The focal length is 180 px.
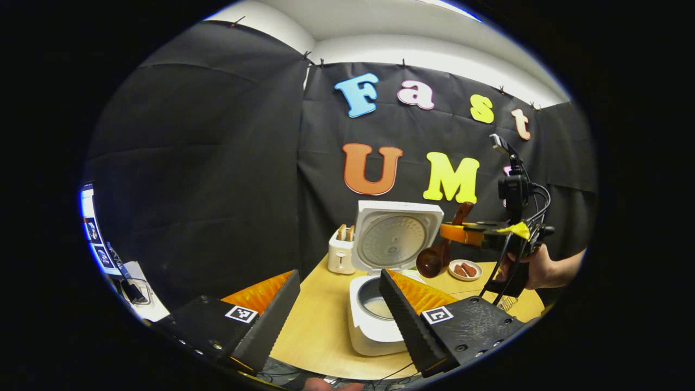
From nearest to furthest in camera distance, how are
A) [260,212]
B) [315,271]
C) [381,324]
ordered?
[381,324]
[315,271]
[260,212]

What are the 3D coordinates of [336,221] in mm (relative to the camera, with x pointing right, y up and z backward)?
(-59, -127, -895)

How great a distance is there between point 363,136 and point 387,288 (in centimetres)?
85.6

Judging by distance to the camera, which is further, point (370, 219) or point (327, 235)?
point (327, 235)

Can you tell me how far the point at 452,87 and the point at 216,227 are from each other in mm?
1426

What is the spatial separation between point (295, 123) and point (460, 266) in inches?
45.45

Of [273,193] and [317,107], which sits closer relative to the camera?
[273,193]

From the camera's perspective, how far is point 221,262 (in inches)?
20.69

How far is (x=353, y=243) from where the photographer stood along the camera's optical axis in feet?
1.275

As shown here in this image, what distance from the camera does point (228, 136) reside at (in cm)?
49.9

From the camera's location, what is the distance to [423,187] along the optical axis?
818 millimetres

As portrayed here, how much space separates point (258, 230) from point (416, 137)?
924mm

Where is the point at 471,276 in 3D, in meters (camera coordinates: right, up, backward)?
(0.545, -0.383, -0.549)

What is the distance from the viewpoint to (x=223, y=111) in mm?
440

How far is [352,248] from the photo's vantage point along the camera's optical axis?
1.299ft

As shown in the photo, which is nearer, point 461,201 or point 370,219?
point 370,219

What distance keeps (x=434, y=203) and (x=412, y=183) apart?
164 mm

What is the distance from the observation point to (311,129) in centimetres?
83.4

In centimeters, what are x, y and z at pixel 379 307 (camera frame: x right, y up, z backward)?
(8.7, -32.9, -37.6)

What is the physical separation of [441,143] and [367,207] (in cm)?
70.9

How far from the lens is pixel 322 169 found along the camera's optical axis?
2.854ft

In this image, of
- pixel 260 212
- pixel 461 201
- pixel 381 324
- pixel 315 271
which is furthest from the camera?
pixel 461 201

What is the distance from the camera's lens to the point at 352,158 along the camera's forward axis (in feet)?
2.826
